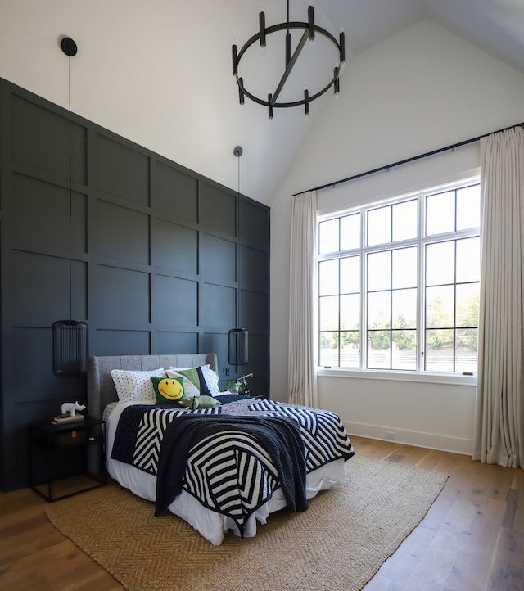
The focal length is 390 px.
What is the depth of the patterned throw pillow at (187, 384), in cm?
374.4
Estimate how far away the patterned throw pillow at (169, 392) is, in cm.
342.0
